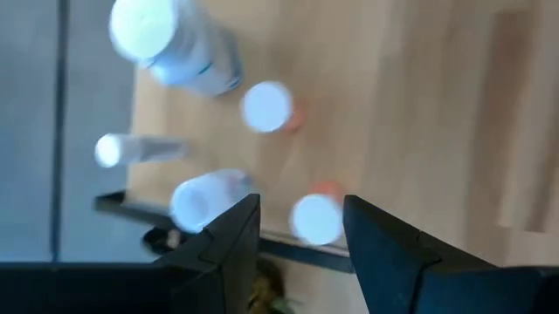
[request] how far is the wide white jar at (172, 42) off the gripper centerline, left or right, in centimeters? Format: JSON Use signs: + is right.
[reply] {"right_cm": -6.4}
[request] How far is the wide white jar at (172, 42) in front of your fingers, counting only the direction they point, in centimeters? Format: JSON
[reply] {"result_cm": 5.4}
